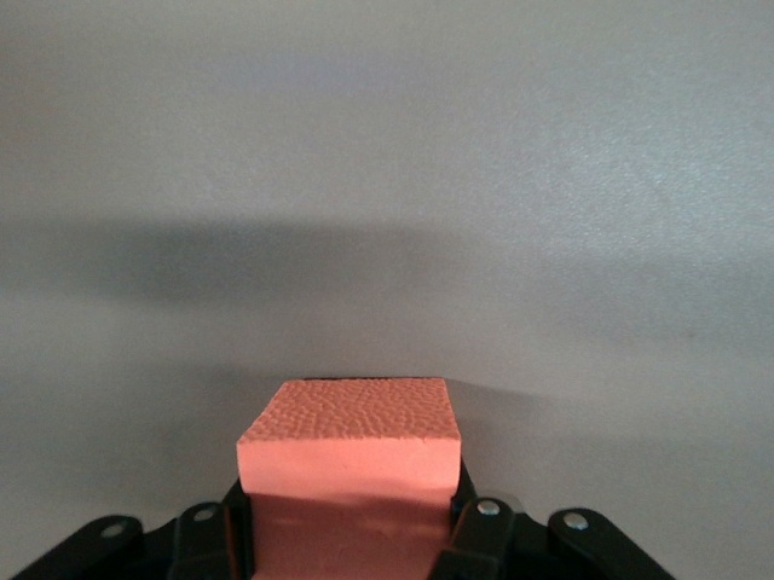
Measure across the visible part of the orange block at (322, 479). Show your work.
Real size ≈ 5.5 cm
Endpoints: (241, 479), (457, 479)
Size in pixels = 457 - 241 = 216 px
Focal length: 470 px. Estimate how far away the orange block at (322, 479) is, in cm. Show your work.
Depth = focal length · real size / size in pixels = 470 · 5.5 / 216 = 12.0 cm
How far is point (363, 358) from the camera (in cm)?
17.6
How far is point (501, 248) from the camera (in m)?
0.17
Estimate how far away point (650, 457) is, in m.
0.17
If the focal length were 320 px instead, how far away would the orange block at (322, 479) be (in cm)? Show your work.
Depth = focal length · real size / size in pixels = 320 · 5.5 / 216 = 8.1 cm
